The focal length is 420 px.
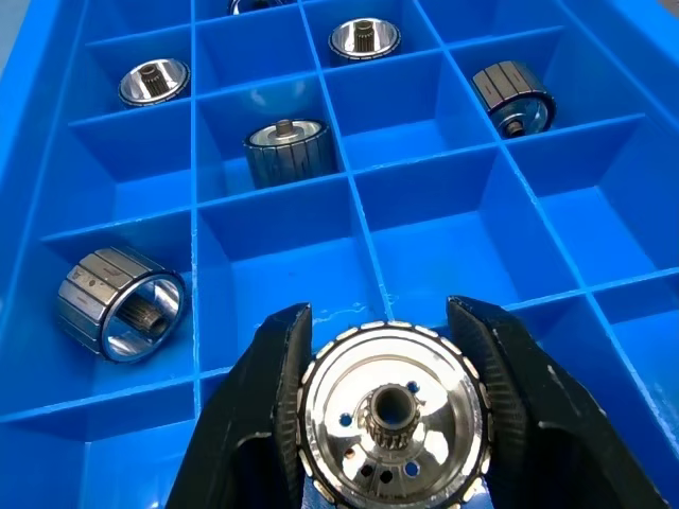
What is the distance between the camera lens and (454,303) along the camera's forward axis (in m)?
0.110

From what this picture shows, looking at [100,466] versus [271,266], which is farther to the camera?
[271,266]

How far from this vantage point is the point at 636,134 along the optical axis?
0.467ft

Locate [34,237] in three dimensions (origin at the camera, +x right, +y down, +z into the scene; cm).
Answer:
(-9.5, -0.7, 12.9)

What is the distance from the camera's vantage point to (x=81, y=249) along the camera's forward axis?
0.457 feet

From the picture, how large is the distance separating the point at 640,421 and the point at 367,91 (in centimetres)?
14.8

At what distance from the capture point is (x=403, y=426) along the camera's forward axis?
0.076 m

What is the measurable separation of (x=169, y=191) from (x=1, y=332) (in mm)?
90

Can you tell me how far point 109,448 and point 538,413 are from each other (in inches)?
4.91

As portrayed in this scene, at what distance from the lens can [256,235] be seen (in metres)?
0.153

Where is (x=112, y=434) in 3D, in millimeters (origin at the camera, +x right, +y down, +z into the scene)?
(-70, 54, 127)

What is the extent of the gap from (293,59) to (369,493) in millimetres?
199

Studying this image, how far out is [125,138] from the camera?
6.79 inches

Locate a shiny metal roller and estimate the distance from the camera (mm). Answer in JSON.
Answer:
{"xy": [394, 419], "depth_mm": 81}

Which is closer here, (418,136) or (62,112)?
(62,112)

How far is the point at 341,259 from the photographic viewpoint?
0.521 ft

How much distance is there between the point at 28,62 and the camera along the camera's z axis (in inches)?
6.11

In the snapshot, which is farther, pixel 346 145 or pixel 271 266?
pixel 346 145
